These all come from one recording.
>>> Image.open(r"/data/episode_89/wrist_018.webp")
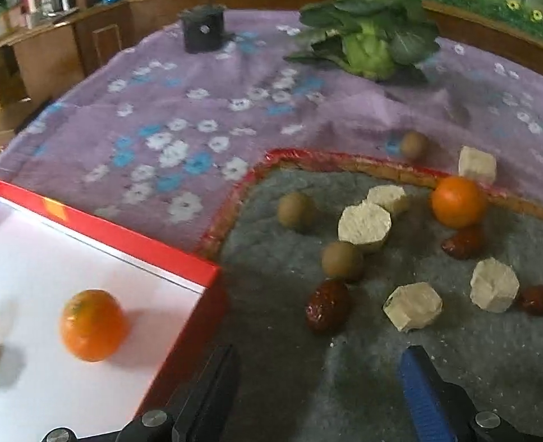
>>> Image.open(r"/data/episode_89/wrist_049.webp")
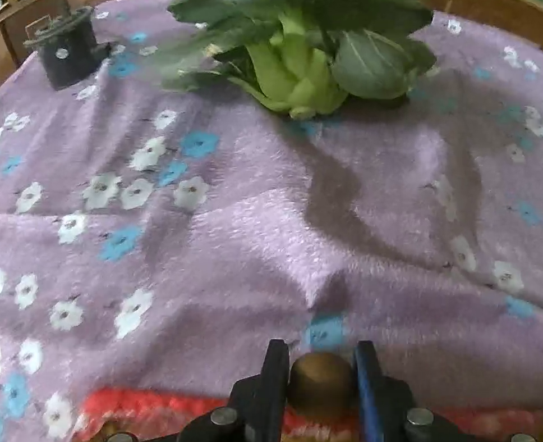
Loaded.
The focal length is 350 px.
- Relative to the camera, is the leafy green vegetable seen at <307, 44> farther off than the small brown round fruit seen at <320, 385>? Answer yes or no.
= yes
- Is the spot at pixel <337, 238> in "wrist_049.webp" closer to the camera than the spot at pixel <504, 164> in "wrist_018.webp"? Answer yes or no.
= yes
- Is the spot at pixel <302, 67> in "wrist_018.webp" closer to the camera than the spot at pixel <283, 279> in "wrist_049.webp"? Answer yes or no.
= no
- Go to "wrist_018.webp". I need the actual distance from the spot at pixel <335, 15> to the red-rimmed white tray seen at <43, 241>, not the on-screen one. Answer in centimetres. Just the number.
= 35.5
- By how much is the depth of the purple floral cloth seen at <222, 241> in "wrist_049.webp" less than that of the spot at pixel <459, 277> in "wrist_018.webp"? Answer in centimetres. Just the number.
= 2.5
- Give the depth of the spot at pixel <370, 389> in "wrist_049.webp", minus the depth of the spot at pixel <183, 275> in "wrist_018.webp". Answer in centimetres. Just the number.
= -8.5
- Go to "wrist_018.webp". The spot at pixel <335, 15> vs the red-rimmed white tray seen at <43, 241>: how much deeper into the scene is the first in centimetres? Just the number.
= 12.9
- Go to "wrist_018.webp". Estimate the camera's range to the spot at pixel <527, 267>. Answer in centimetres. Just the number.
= 18.2
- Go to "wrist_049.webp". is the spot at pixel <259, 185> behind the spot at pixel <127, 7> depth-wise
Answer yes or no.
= no
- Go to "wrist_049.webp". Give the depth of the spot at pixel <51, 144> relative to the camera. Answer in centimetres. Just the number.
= 22.4
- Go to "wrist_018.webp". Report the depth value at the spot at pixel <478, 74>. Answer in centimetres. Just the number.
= 43.4
